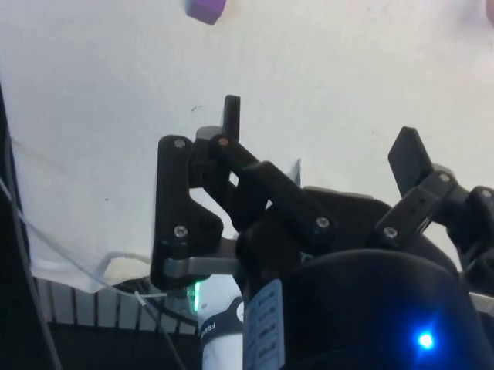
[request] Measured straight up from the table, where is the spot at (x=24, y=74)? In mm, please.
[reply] Its height is 0 mm.
